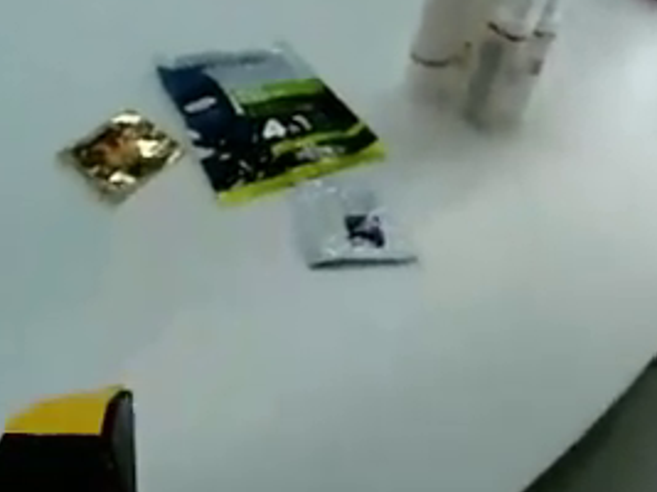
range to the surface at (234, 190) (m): 0.302
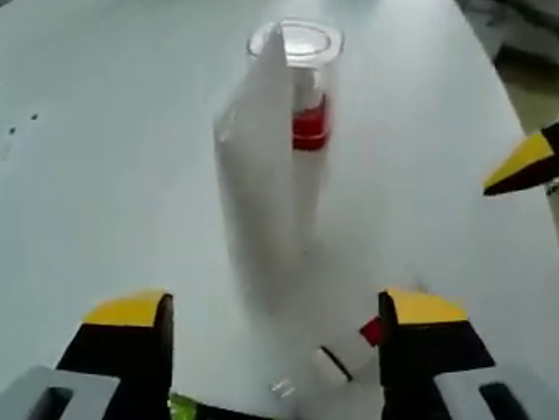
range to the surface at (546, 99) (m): 1.636
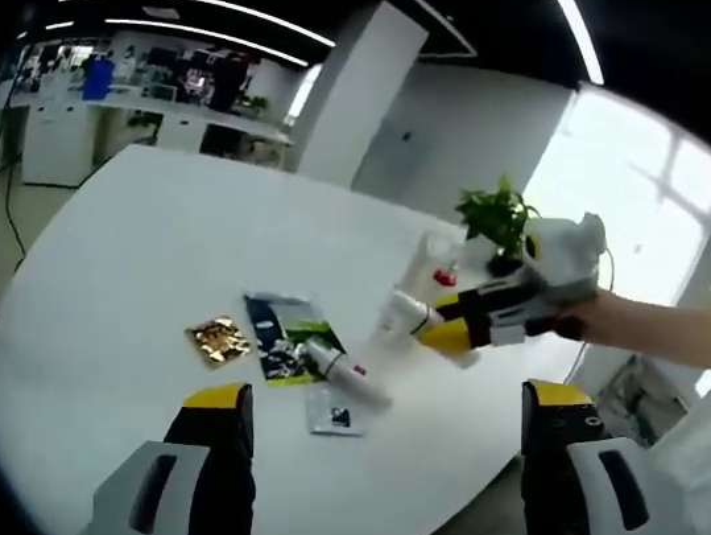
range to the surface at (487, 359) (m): 0.481
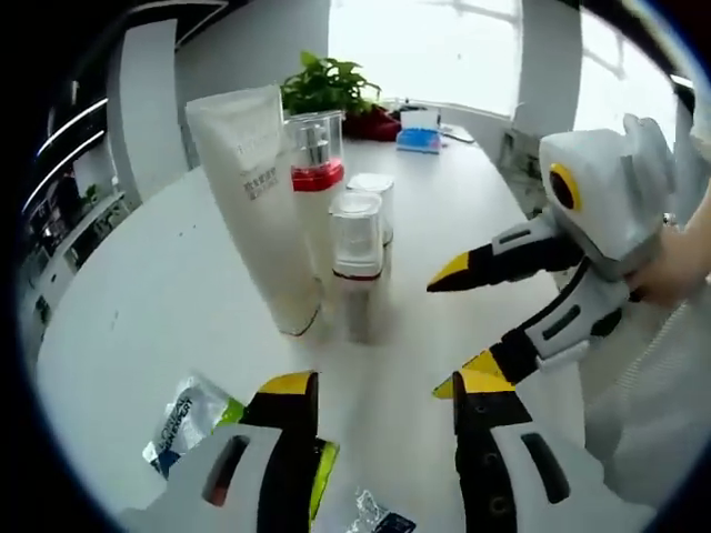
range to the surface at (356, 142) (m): 0.737
